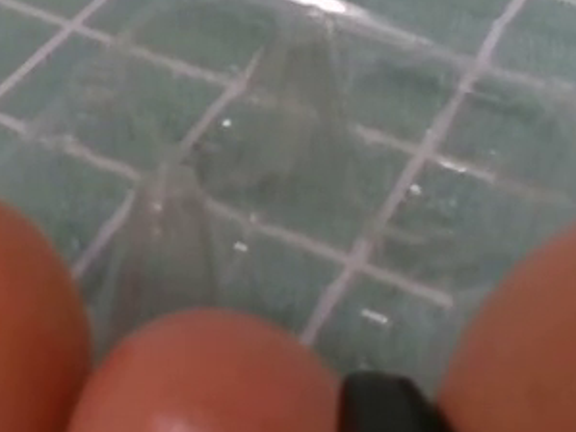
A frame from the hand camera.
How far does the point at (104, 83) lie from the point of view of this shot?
Somewhere near 279 millimeters.
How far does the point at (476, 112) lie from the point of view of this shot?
Somewhere near 281 millimeters.
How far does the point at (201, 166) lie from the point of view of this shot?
Somewhere near 259 millimeters.
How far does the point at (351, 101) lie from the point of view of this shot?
Somewhere near 281 millimeters.
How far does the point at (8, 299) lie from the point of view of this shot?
Somewhere near 158 millimeters.
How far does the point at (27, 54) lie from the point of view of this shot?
Somewhere near 285 millimeters.
